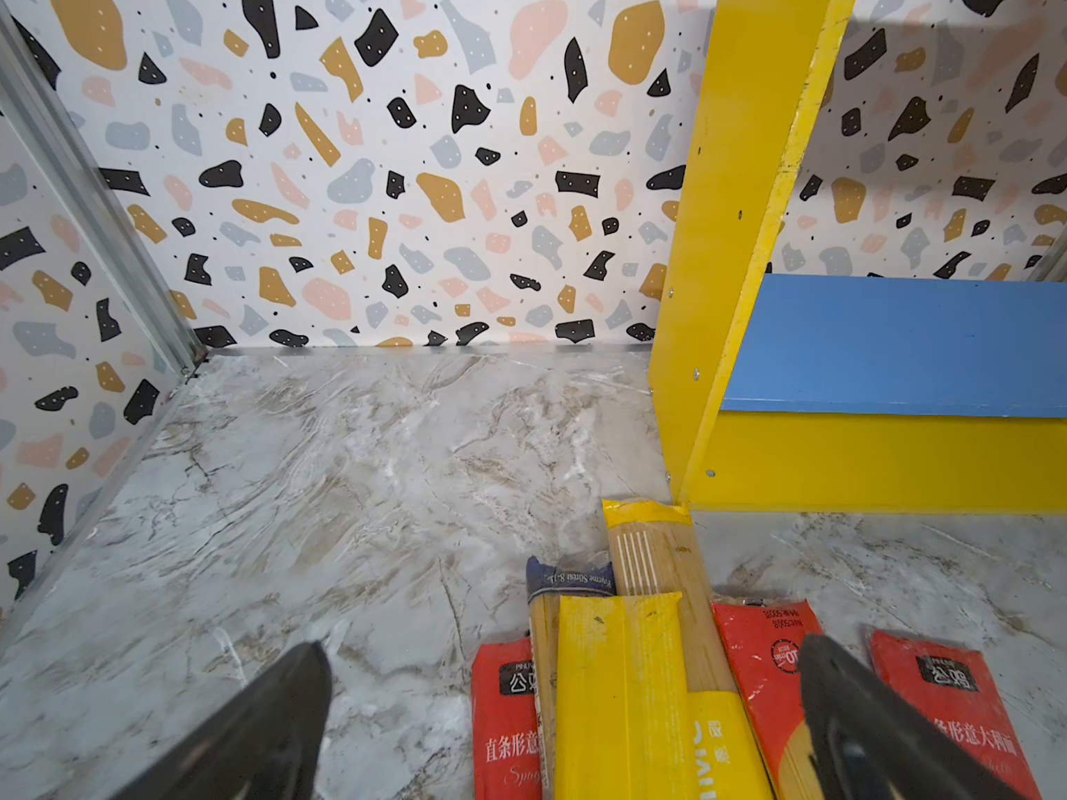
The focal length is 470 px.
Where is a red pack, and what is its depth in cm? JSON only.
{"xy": [508, 772], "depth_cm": 29.8}
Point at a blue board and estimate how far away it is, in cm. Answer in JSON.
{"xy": [851, 346], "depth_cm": 43.4}
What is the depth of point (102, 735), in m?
0.329
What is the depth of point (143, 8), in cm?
42.0
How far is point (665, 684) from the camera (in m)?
0.298
